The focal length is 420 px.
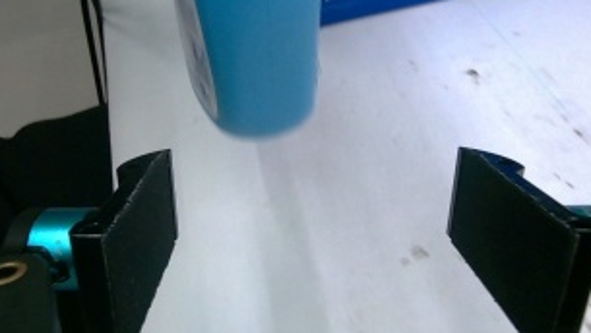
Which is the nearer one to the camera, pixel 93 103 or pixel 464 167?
pixel 464 167

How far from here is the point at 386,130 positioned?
280mm

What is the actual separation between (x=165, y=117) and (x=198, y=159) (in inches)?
1.78

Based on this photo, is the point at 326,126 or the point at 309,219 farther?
the point at 326,126

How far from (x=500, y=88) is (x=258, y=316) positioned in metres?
0.221

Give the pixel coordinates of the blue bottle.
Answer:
(250, 26)

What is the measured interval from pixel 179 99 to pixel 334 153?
118 millimetres

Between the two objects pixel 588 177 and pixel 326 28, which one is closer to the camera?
pixel 588 177

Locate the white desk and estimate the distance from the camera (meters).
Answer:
[402,142], 0.275 meters

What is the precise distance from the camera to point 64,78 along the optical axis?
48.82 inches

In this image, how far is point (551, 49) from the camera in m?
0.314

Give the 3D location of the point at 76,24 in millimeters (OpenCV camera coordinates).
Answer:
(-752, -489, 1377)

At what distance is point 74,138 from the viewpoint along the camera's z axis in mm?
395

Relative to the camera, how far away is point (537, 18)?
1.090ft

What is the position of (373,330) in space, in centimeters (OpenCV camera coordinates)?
(3.8, 8.2, 21.6)

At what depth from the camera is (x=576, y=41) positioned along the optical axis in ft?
1.045

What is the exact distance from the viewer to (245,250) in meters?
0.238

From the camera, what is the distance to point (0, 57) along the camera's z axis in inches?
51.41
